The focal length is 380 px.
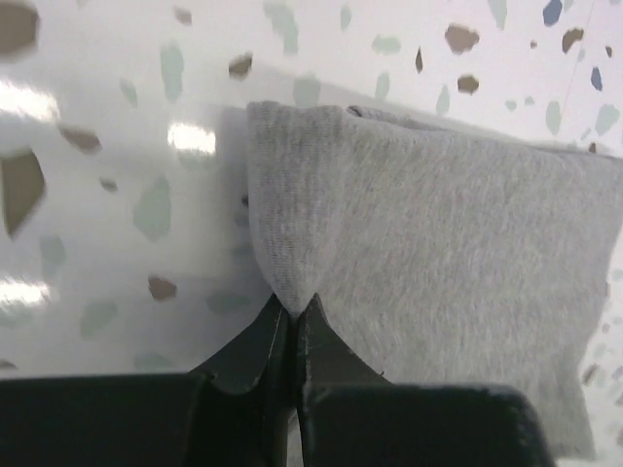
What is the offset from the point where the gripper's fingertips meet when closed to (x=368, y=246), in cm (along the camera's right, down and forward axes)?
(3.1, -2.0, 2.3)

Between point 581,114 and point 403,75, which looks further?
point 581,114

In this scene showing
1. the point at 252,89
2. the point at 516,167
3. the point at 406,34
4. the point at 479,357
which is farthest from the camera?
the point at 479,357

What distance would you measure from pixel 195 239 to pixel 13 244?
55 mm

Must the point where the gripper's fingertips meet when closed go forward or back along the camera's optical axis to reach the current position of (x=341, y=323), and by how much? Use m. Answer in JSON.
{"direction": "forward", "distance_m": 0.025}

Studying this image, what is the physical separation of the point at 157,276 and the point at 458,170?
0.467 feet

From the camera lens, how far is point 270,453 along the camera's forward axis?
0.211 ft

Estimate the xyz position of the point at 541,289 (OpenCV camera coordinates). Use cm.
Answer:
(14.2, 3.3, 23.8)

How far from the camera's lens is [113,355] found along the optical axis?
136 mm

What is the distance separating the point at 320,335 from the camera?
9.8 cm

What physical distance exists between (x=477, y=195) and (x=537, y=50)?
3.32 inches

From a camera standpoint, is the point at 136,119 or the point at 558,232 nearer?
the point at 136,119

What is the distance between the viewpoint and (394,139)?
0.524 ft

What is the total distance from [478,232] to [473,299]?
0.039 m

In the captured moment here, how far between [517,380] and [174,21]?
0.879ft

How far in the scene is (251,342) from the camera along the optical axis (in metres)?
0.093

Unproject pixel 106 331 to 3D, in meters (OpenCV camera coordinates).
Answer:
(-0.075, 0.034, 0.133)

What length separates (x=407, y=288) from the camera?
0.188 metres

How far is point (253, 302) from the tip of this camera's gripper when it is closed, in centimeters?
2.0

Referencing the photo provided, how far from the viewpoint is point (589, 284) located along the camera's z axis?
262mm

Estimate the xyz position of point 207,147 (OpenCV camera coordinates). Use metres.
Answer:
(-0.039, -0.032, 0.136)

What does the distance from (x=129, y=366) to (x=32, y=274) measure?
0.046m

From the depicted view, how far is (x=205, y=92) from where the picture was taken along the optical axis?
13.2 centimetres

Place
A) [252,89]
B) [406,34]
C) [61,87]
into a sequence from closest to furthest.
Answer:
[61,87]
[252,89]
[406,34]

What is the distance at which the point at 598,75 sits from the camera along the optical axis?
8.78 inches

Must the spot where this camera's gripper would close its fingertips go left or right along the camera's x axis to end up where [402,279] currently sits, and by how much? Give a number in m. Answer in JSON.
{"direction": "right", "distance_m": 0.049}

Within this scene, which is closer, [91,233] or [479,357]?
[91,233]
